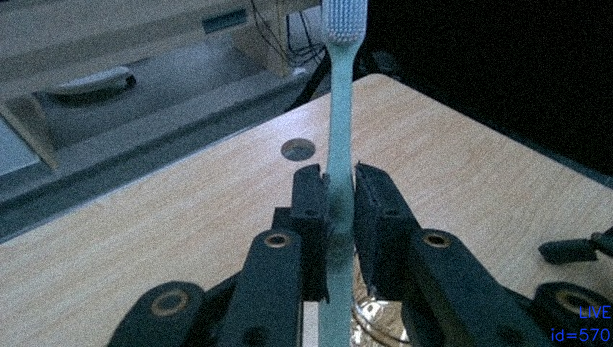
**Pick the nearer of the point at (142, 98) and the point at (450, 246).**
the point at (450, 246)

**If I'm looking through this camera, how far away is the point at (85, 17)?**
Roughly 1.16 m from the viewpoint.

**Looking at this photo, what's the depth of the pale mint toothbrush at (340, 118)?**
Estimated at 0.10 m.

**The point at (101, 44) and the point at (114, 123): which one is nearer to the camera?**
Going with the point at (101, 44).

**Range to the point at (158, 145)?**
Close to 1.49 m.

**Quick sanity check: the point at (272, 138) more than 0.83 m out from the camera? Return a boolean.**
false

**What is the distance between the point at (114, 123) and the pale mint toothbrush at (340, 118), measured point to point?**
Looks like 1.85 m.

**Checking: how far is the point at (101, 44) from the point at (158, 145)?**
About 0.47 m.

